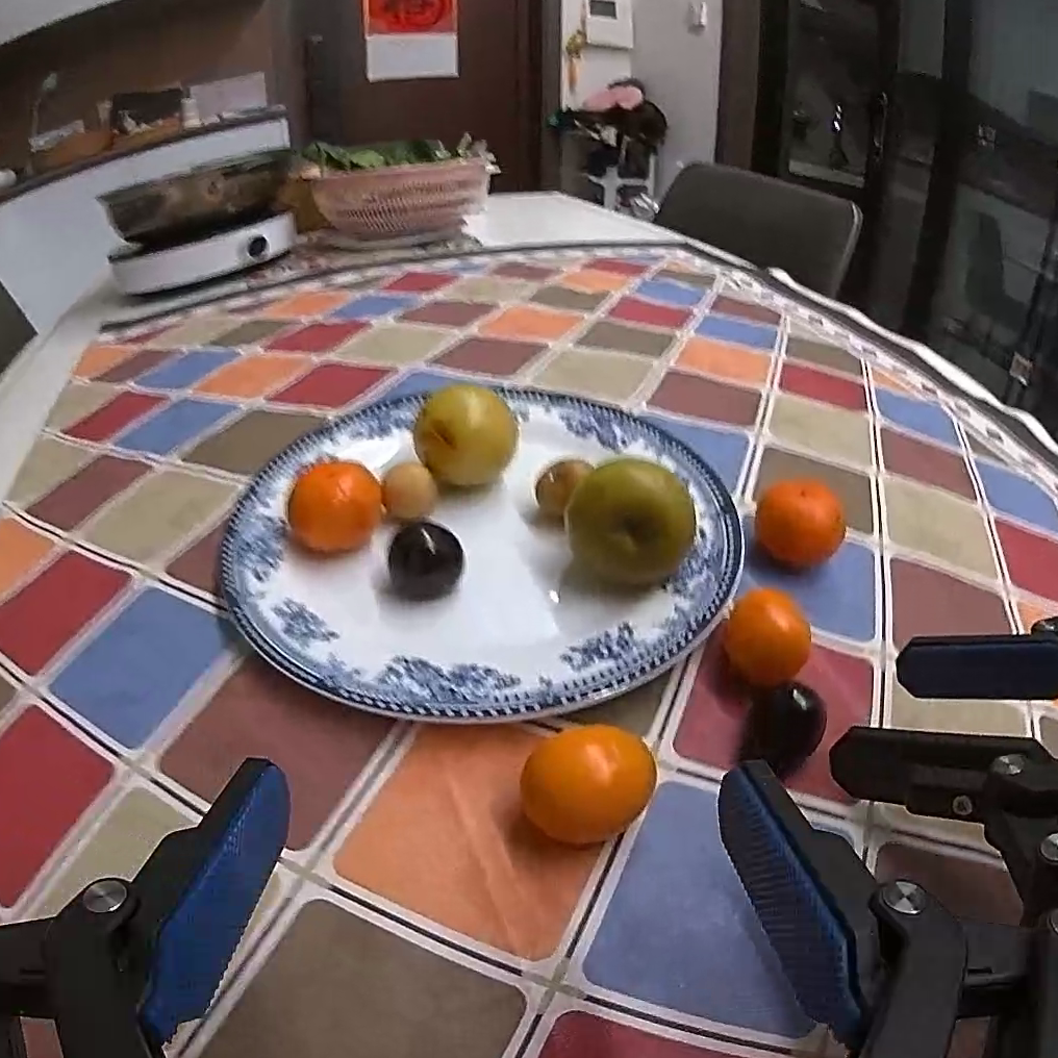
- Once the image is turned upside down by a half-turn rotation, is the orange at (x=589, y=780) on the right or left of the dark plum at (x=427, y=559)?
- Left.
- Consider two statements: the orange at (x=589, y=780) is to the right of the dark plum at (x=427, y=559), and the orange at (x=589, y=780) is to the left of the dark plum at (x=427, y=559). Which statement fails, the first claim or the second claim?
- The second claim.
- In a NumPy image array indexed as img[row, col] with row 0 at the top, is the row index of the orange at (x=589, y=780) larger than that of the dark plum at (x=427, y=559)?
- Yes.
